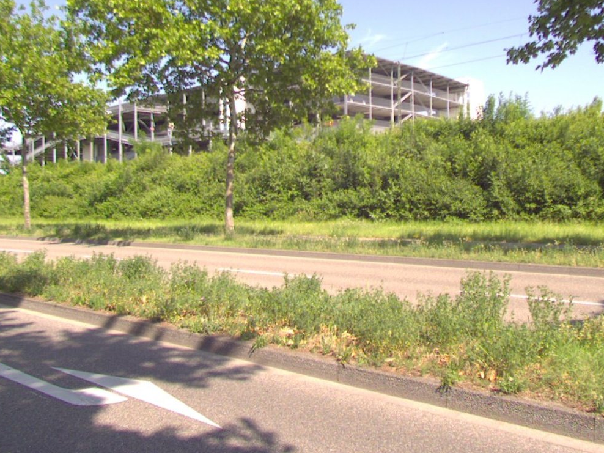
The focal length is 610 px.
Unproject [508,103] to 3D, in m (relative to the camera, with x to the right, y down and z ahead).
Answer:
(11.45, -6.60, 33.08)

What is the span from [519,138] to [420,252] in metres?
17.7

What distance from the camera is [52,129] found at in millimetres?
30639

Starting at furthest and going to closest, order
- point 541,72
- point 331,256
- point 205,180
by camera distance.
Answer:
1. point 205,180
2. point 331,256
3. point 541,72

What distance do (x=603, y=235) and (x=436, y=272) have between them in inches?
353

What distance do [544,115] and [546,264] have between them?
2015 centimetres

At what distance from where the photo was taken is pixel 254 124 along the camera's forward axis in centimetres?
2361

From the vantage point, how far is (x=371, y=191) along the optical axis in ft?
103

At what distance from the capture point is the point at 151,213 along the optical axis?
42912mm

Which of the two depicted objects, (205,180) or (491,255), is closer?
(491,255)

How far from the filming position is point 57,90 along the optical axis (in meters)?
30.4

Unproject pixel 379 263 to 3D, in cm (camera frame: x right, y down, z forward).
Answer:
(184, 83, 1442)

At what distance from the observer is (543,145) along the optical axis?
1061 inches

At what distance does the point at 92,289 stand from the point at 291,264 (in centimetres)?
652

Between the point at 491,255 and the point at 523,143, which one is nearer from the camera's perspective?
the point at 491,255

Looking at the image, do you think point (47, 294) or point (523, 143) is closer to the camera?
point (47, 294)

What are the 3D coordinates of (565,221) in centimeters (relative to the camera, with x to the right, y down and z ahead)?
(1027, -19, 2351)

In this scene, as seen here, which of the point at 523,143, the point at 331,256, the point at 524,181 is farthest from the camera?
the point at 523,143

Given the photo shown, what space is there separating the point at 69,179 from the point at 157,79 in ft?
151

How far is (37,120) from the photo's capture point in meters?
31.6

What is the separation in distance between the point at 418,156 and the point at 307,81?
1538cm

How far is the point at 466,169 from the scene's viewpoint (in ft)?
92.7

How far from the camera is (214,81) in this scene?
67.6ft
